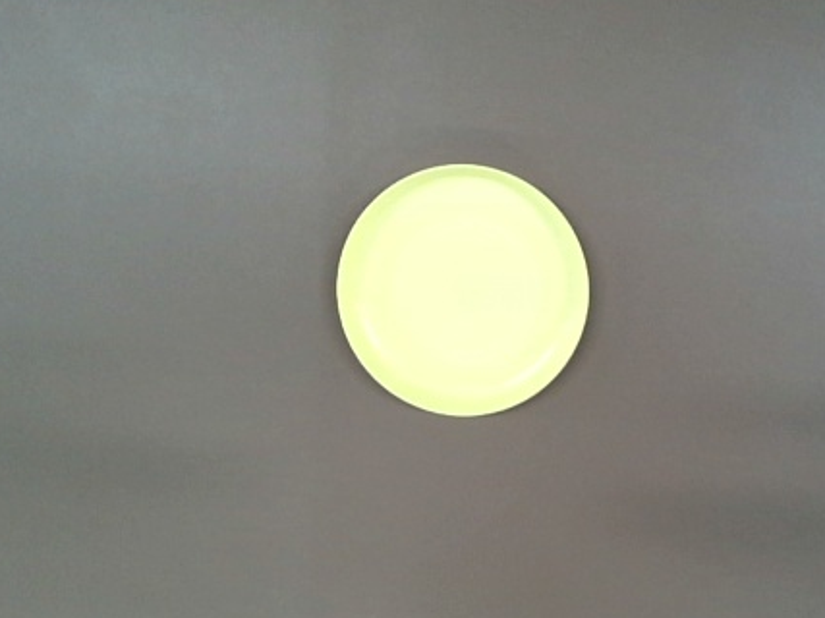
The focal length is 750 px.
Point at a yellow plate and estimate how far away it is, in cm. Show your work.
Pixel: (462, 282)
Endpoints: (337, 289), (588, 289)
Size in the image = 588 - 337 = 251 px
Actual size ~ 18.5 cm
Depth = focal length * actual size / size in the image = 750 * 18.5 / 251 = 55.3 cm
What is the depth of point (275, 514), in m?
0.606
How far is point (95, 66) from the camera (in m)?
0.530
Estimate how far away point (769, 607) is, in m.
0.619
